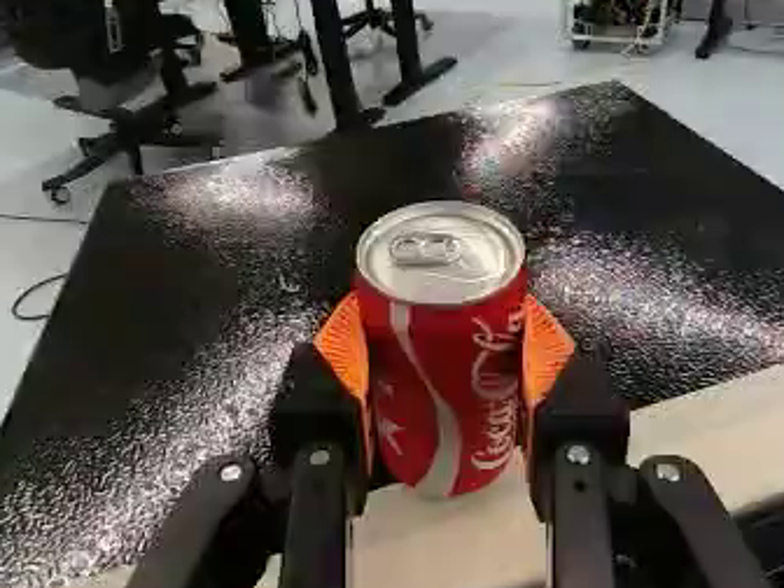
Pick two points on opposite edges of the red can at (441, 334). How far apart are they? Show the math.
Real span ≈ 11.2 cm
Edge pixels: (441, 201), (441, 495)
Span in the image = 495 − 201 = 294 px
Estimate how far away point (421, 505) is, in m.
0.22
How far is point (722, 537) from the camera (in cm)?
10.8
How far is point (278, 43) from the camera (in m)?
3.31
